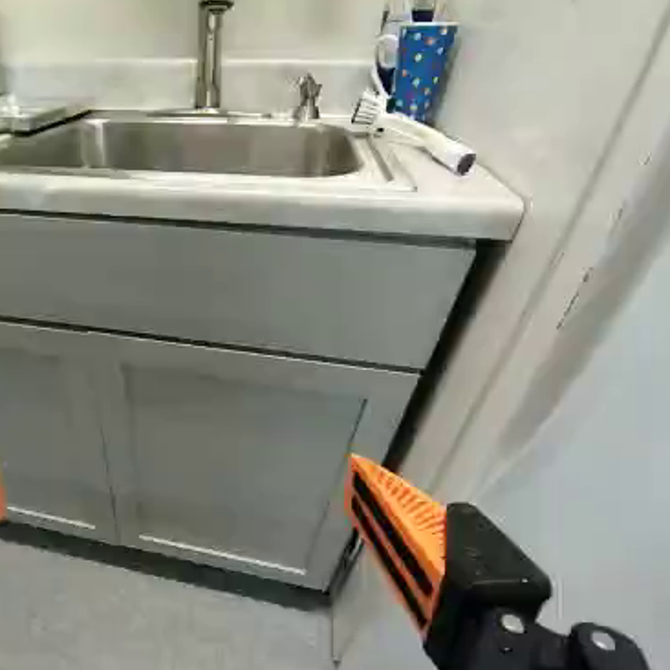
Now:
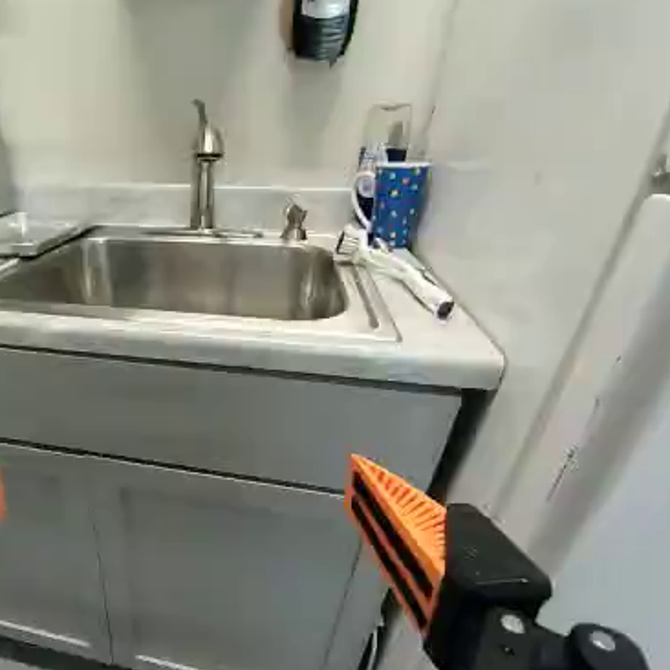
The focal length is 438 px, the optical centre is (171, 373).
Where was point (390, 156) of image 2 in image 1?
[416, 17]
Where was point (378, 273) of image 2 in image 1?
[395, 143]
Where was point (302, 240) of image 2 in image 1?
[316, 119]
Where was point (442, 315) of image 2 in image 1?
[461, 171]
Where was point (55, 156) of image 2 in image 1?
[47, 29]
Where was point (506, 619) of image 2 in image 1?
on the gripper
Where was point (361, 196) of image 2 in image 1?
[381, 67]
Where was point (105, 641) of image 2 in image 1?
[110, 523]
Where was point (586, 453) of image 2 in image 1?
[602, 274]
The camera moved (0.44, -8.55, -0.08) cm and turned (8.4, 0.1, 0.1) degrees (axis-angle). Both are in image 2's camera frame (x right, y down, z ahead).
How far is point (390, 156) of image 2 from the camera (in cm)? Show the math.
Same point in image 1: (416, 17)
Lens distortion: too large to triangulate
Estimated depth ~ 83.9 cm
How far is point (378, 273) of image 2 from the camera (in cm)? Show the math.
Same point in image 1: (395, 143)
Lens distortion: small
With the camera's turn undone = (395, 143) rotated by (-8.4, -0.1, -0.1) degrees = (380, 219)
Shift in y = 219 - 273 = -54 px
Pixels from centre = 219 - 373 = -154 px
Depth = (focal length * move down - pixels from centre * move ahead) / shift = (438 * (-8.55) - (-154) * (-0.08)) / (-54) = (-3744.9 - 12.32) / (-54) = -3757.22 / (-54) = 69.6 cm
